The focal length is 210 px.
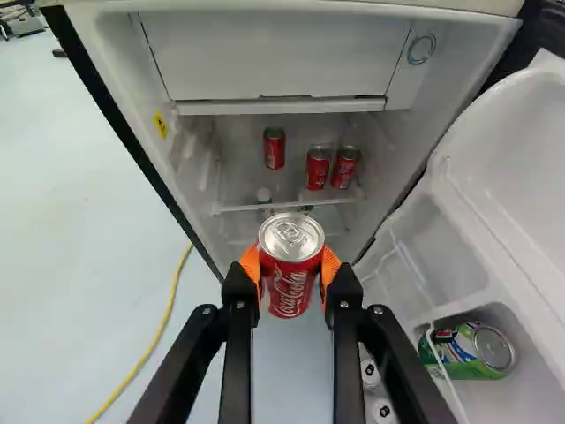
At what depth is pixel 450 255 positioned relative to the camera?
27.4cm

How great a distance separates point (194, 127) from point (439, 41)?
1.399 ft

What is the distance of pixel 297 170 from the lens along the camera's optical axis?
2.284 feet

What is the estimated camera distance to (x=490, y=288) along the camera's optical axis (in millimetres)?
219

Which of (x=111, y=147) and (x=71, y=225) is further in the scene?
(x=111, y=147)

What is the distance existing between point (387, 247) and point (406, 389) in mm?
316

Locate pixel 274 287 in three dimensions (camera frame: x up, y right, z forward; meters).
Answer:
(-0.047, -0.012, 0.149)

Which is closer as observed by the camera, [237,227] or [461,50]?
[461,50]

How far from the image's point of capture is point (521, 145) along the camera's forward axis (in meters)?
0.214

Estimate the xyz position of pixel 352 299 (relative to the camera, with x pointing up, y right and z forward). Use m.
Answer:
(-0.047, 0.037, 0.127)

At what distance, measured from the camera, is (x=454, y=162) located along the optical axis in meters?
0.248

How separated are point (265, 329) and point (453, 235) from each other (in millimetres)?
655

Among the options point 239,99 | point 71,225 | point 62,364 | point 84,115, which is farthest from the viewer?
point 84,115

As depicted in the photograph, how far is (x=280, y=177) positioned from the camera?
669 mm

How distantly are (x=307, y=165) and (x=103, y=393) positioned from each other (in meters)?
0.888

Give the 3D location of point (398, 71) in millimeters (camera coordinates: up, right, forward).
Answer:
(223, 160, 311)

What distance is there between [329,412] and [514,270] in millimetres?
671

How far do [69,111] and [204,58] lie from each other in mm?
1944

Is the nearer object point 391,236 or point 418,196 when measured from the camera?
point 418,196

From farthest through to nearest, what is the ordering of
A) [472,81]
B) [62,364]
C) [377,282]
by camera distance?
[62,364] > [377,282] > [472,81]

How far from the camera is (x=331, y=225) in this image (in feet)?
2.343

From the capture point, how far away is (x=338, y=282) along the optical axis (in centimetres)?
13.3

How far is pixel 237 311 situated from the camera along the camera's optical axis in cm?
12.3
